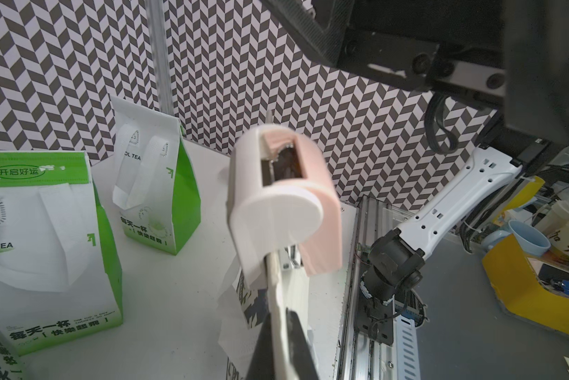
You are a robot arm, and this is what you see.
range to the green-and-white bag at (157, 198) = 39.6 cm
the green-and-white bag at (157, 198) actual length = 24.9 cm
